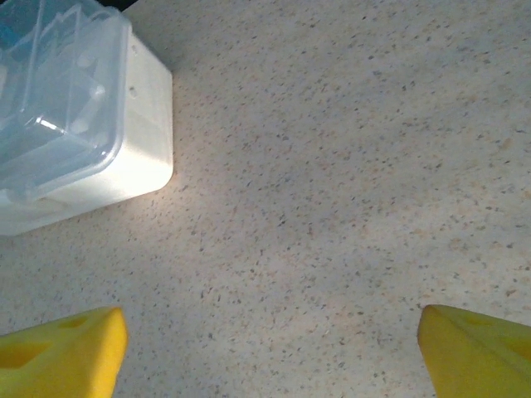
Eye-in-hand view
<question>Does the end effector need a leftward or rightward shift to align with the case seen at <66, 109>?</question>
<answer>Left</answer>
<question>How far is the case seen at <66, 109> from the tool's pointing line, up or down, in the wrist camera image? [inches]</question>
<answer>Up by 1.3in</answer>
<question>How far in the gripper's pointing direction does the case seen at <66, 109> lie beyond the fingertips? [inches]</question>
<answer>6.2in</answer>
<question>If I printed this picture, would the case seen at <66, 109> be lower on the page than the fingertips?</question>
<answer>No</answer>
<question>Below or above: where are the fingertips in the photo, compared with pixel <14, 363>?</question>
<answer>Above</answer>
